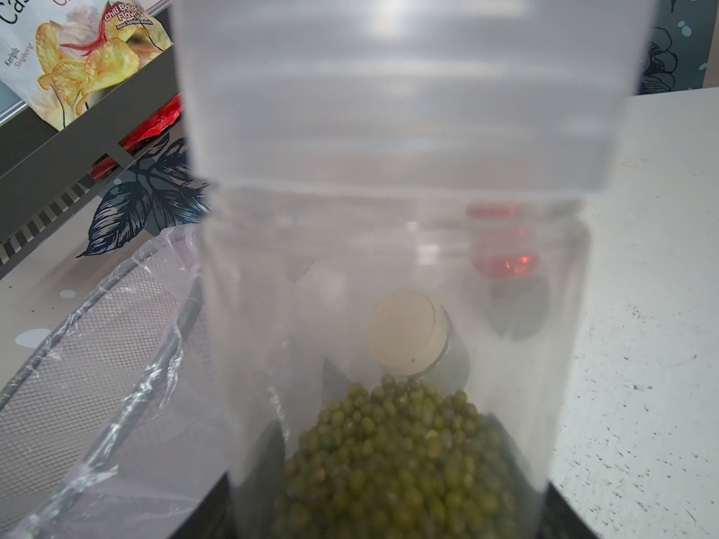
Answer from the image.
Of pixel 138,166 and pixel 677,428, the more distant from the viewpoint is pixel 138,166.
Of pixel 135,308 and pixel 349,471, the more distant from the viewpoint is pixel 135,308.
Of pixel 42,158 and pixel 157,50, the more distant from the viewpoint is pixel 157,50.
Relative to the camera, pixel 704,262 sits at a depth of 28.5 cm.
In the real scene, pixel 42,158 and pixel 677,428 are separated by 60.7 cm, point to point.
